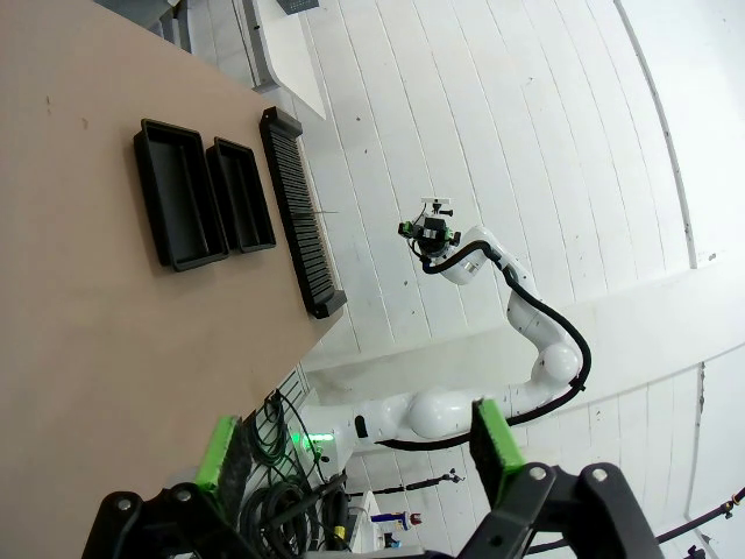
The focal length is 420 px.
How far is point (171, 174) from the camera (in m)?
0.51
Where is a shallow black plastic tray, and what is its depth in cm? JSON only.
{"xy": [175, 177], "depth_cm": 51.5}
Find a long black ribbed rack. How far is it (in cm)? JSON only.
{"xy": [324, 299], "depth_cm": 93.7}
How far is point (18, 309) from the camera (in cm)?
24.8
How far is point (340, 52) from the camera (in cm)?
197.1
